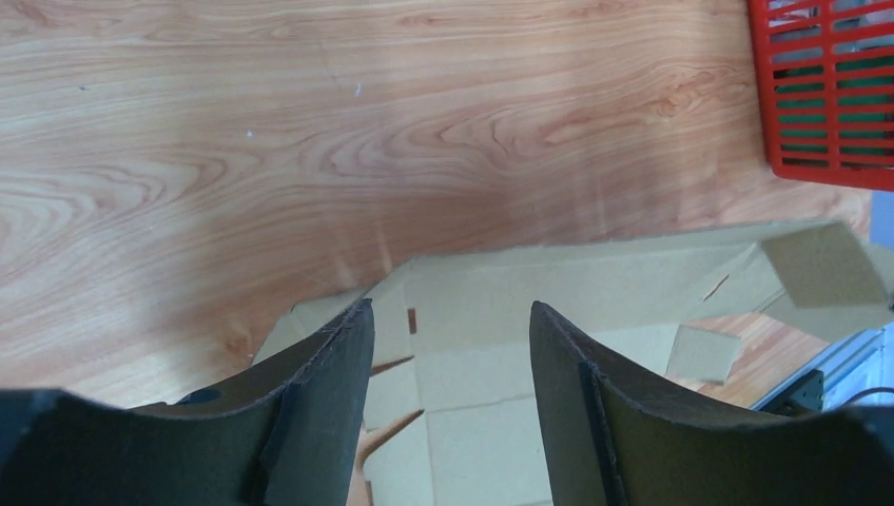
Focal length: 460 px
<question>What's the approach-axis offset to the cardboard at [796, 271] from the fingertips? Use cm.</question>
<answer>7.2</answer>
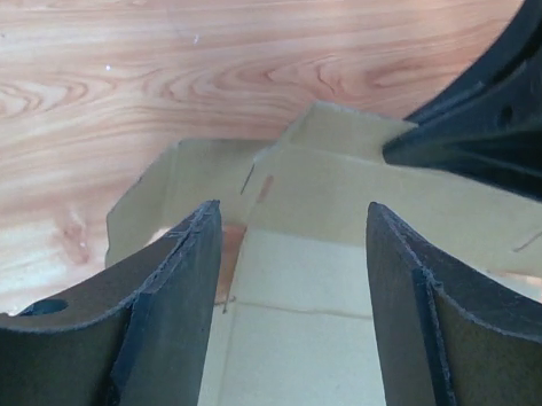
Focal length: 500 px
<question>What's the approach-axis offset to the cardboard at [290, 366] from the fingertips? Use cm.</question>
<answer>1.5</answer>
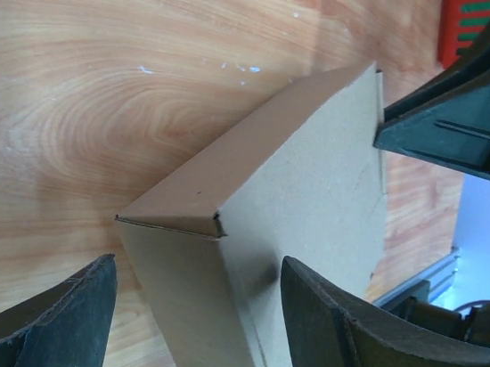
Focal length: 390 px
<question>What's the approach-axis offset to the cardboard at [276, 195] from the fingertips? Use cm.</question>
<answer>2.0</answer>
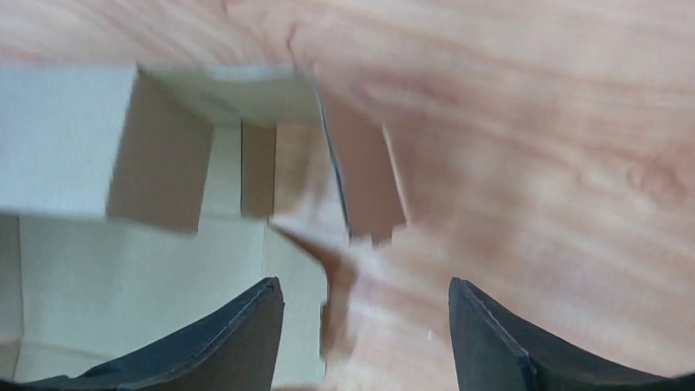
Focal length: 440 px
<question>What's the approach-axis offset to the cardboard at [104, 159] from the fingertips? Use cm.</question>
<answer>2.0</answer>
